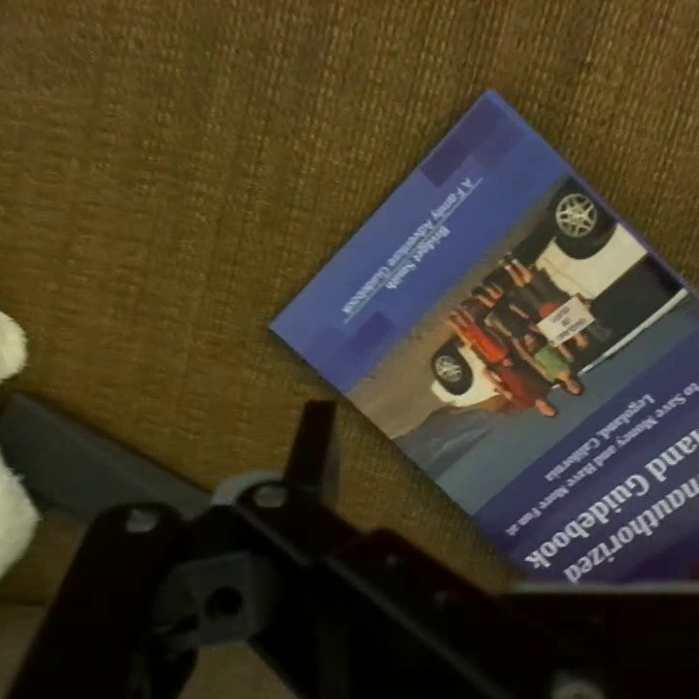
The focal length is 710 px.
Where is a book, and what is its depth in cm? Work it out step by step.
Position in the image: (497, 318)
Edges: (464, 508), (684, 281)
Apparent span = √((684 − 464)² + (508 − 281)²) = 316 px
Actual span ≈ 15.3 cm
Distance = focal length × actual span ÷ apparent span = 710 × 15.3 ÷ 316 = 34.4 cm
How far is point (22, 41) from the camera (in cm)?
34.0
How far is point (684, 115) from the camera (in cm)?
34.0
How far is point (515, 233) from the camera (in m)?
0.333
